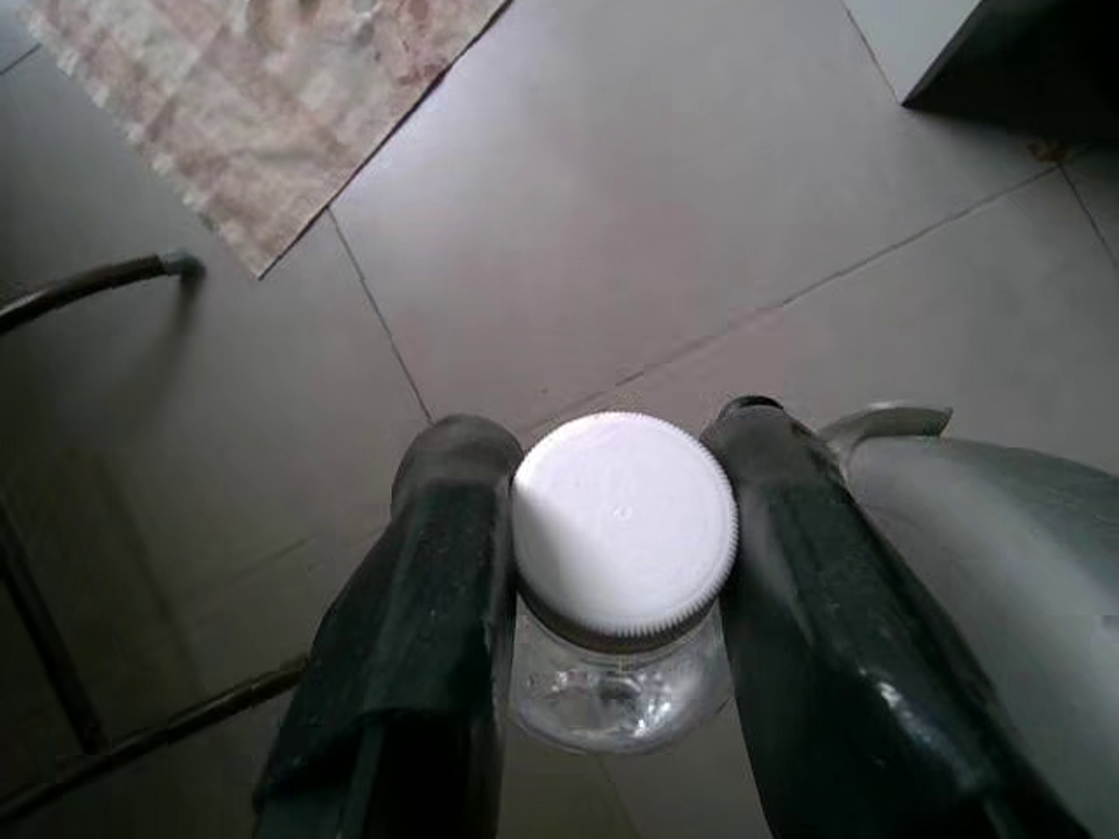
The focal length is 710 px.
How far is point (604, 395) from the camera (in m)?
0.649
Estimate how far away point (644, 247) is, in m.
0.632
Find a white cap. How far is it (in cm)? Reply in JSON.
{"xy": [625, 523], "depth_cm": 7.8}
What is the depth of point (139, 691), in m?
0.823
